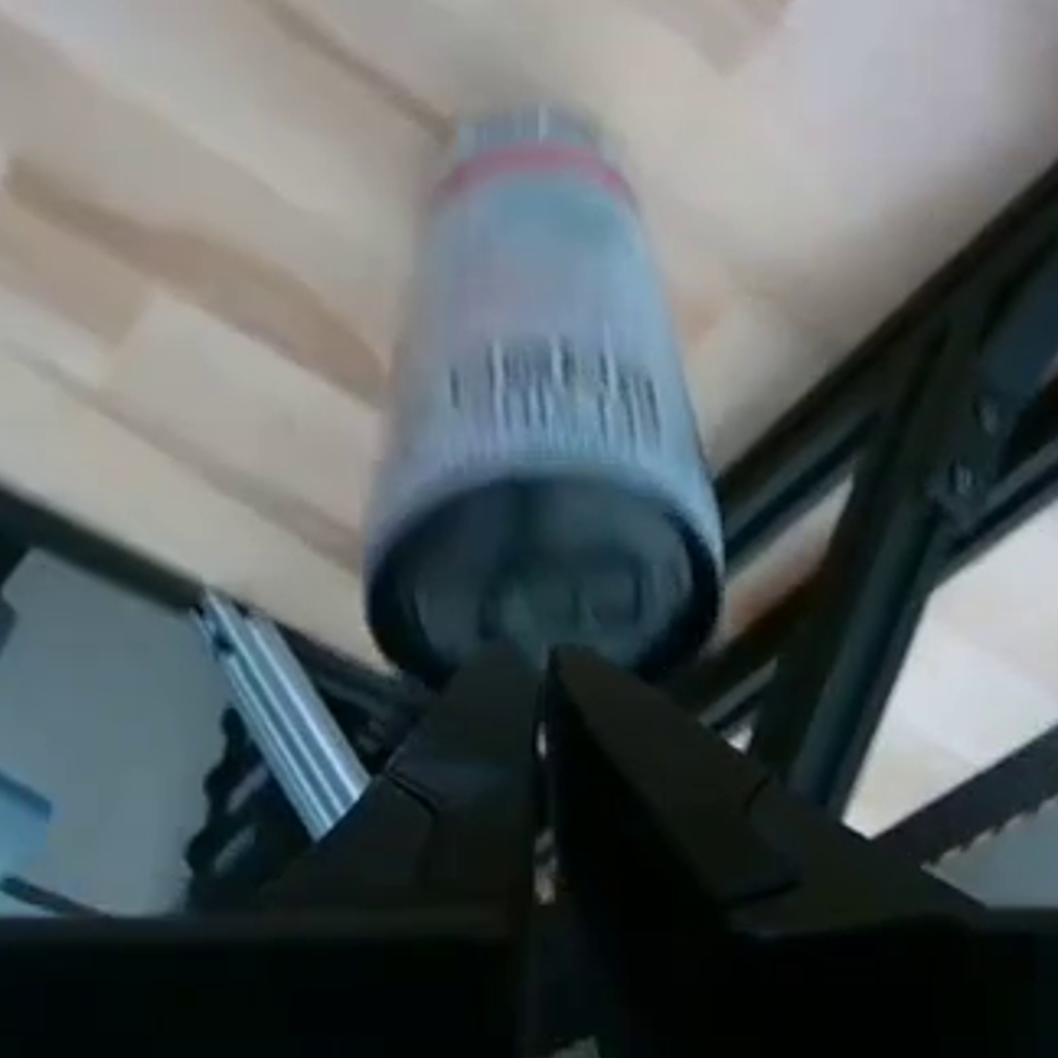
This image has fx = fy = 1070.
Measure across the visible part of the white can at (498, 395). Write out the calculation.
Actual size: about 4.8 cm
Edge pixels: (393, 395), (687, 395)
Size in pixels = 687 - 393 = 294 px
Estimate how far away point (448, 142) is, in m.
0.274
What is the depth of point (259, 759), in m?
0.547
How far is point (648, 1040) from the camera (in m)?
0.073
